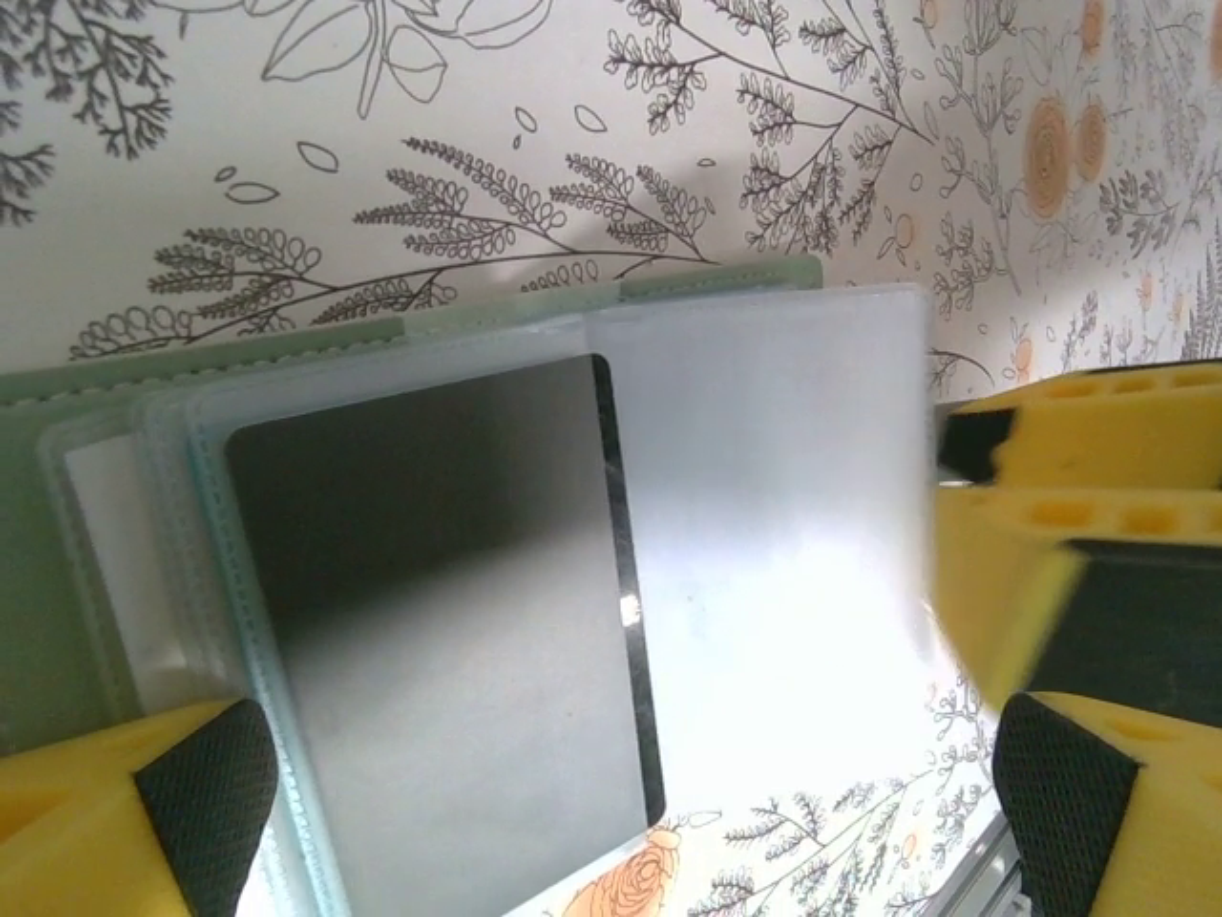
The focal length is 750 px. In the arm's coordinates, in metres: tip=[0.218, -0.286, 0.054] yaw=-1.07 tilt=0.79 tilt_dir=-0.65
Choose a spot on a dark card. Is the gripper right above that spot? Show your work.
Dark card: pixel (442, 633)
Where the gripper would land: (534, 679)
Offset right in the picture ≈ -0.015 m
Offset up in the picture ≈ 0.010 m
Picture right, in the arm's axes = (cos(yaw), sin(yaw)) = (cos(-1.07), sin(-1.07)) = (0.480, -0.877)
Picture up, in the arm's axes = (-sin(yaw), cos(yaw)) = (0.877, 0.480)
Move = offset right * picture right + offset up * picture up = -0.015 * (0.480, -0.877) + 0.010 * (0.877, 0.480) = (0.002, 0.018) m
Goal = tip + move = (0.218, -0.286) + (0.002, 0.018) = (0.220, -0.268) m
Length of the move = sqrt(0.002^2 + 0.018^2) = 0.018 m
Lined up (within 0.02 m)? 0.018 < 0.02, so yes
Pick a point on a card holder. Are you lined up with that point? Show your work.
Card holder: pixel (39, 575)
Where the gripper would land: (534, 679)
Offset right in the picture ≈ -0.056 m
Offset up in the picture ≈ 0.024 m
Picture right, in the arm's axes = (cos(yaw), sin(yaw)) = (cos(-1.07), sin(-1.07)) = (0.480, -0.877)
Picture up, in the arm's axes = (-sin(yaw), cos(yaw)) = (0.877, 0.480)
Move = offset right * picture right + offset up * picture up = -0.056 * (0.480, -0.877) + 0.024 * (0.877, 0.480) = (-0.006, 0.061) m
Goal = tip + move = (0.218, -0.286) + (-0.006, 0.061) = (0.212, -0.225) m
Length of the move = sqrt((-0.006)^2 + 0.061^2) = 0.061 m
Lined up (within 0.02 m)? 0.061 >= 0.02, so no
